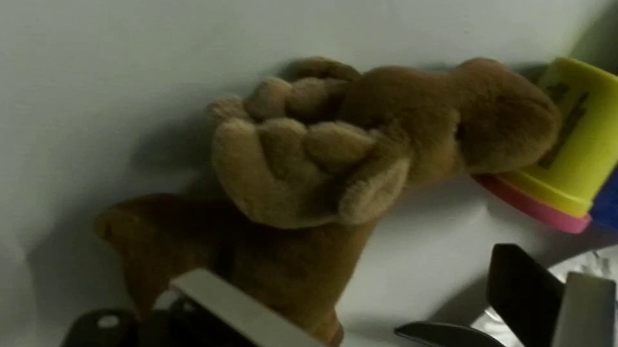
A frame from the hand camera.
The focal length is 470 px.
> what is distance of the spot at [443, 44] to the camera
20.1 centimetres
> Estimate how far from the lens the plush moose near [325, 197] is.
16.9 centimetres
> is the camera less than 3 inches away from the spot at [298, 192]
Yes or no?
no
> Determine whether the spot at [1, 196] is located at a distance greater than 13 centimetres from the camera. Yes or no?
yes
